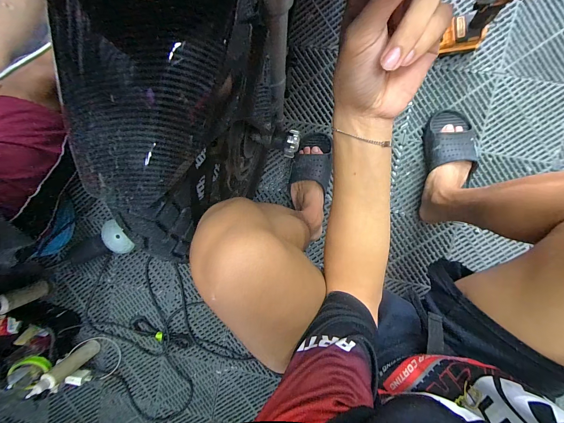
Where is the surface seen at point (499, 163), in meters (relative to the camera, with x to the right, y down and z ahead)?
(0.587, -0.129, 0.692)

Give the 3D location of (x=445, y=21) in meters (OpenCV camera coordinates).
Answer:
(0.113, -0.131, 0.178)

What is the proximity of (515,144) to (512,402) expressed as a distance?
2.291ft

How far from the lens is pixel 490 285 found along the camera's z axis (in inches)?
14.72

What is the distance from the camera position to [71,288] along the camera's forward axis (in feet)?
2.72

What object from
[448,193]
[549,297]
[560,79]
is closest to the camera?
[549,297]

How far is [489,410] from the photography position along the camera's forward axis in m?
0.28

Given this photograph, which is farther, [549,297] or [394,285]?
[394,285]

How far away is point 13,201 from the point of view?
519mm

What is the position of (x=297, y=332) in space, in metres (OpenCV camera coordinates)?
(0.018, 0.137, 0.291)

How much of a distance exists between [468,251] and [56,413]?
1397mm

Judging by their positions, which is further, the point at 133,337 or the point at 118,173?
the point at 133,337

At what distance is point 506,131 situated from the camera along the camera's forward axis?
2.239 ft

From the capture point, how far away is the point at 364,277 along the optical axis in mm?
324

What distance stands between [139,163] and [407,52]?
0.779ft

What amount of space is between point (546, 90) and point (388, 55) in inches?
31.60

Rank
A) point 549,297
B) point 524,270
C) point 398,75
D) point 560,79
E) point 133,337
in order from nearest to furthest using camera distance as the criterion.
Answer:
point 398,75 → point 549,297 → point 524,270 → point 560,79 → point 133,337

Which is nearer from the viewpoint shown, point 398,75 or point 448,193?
point 398,75

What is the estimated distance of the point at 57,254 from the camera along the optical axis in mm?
789

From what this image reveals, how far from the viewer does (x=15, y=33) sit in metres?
0.73

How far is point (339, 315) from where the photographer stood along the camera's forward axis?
29.0 cm

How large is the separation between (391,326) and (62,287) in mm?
969

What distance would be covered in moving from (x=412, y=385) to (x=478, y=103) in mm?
709
